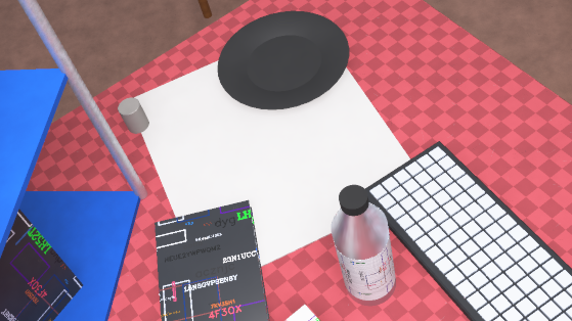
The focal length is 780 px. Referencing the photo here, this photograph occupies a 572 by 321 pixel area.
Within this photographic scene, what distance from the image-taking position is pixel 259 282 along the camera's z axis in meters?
0.95

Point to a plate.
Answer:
[282,60]

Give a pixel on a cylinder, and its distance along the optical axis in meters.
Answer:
(133, 116), 1.122 meters

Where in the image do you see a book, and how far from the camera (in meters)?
(210, 281), 0.964 meters

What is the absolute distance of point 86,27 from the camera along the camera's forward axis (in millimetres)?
2564

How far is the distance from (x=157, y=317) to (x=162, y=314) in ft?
0.08

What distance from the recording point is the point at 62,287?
975 millimetres

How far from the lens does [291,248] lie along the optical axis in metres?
0.99

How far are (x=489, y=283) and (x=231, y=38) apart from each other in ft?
1.84

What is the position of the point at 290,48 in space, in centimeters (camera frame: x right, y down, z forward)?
(0.6, -17.2, 119.5)

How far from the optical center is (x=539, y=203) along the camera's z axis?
0.97 metres

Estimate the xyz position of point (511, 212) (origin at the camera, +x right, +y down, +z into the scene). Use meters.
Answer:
(0.275, 0.063, 0.949)

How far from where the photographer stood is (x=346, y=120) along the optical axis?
1.10 metres

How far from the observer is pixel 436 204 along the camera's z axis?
3.185ft

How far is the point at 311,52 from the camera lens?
46.52 inches

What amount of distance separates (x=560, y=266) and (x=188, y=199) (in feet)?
1.59
